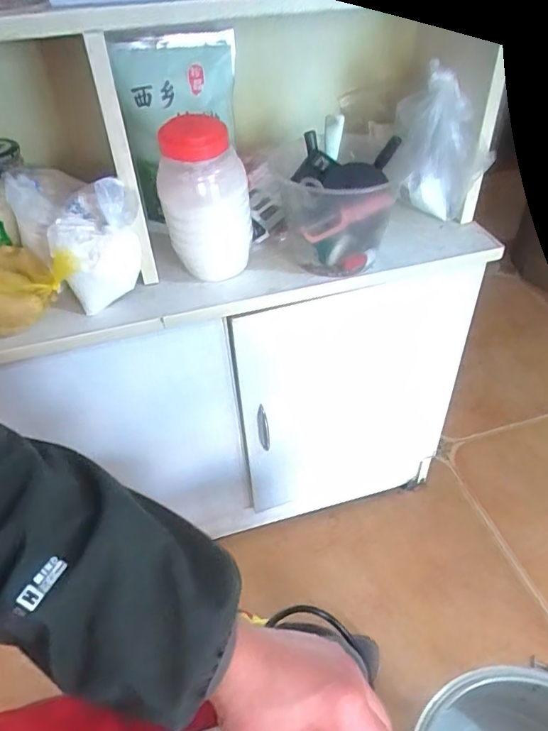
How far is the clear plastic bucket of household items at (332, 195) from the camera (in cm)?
69.7
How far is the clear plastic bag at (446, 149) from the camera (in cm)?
74.8
